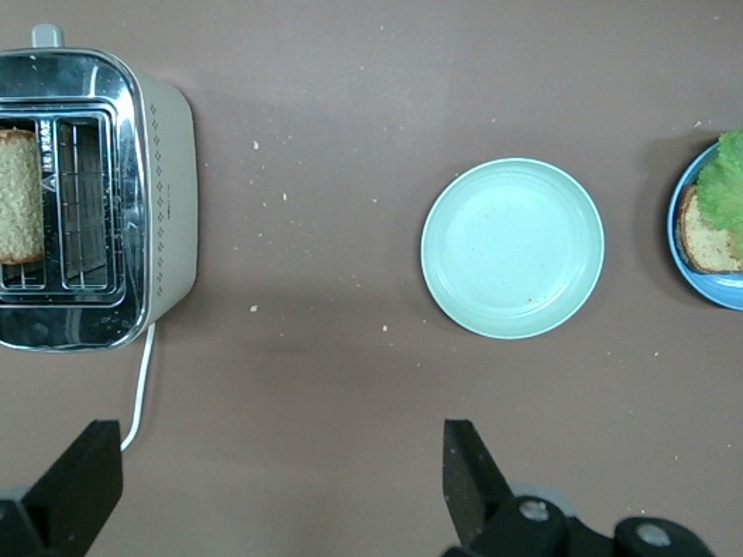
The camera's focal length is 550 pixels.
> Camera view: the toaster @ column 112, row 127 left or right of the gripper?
It's left for the toaster.
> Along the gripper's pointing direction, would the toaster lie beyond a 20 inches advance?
no
